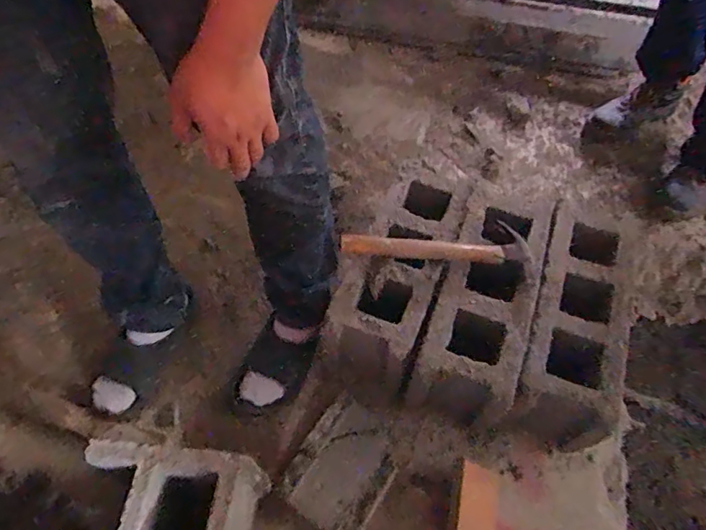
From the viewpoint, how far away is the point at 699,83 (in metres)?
1.30

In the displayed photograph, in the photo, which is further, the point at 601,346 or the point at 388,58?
the point at 388,58

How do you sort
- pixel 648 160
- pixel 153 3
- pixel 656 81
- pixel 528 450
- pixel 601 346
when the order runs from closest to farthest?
pixel 153 3, pixel 601 346, pixel 528 450, pixel 648 160, pixel 656 81

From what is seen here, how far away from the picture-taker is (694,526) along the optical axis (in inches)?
50.73

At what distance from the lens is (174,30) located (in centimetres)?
49.6

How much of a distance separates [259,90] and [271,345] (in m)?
0.58

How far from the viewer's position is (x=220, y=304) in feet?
3.33

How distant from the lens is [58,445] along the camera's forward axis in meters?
0.85

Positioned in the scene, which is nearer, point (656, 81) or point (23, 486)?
point (23, 486)

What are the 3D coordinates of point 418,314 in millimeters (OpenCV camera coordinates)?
(103, 78, 791)

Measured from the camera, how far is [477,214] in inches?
35.52

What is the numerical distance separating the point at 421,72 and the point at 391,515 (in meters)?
1.17

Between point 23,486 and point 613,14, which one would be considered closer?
point 23,486

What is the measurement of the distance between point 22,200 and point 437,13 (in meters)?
1.32

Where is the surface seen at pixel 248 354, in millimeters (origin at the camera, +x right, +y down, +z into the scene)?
(-201, 173, 965)

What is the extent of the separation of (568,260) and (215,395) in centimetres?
66.5

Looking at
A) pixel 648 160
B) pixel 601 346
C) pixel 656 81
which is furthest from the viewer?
pixel 656 81

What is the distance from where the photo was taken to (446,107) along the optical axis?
137.0cm

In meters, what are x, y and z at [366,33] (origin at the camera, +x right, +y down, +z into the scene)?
(0.040, -0.702, 1.516)

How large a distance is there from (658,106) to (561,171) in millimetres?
406

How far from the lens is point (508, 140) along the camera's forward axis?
130.5cm

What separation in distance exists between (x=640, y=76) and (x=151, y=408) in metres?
1.44

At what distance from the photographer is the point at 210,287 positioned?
1.03 meters
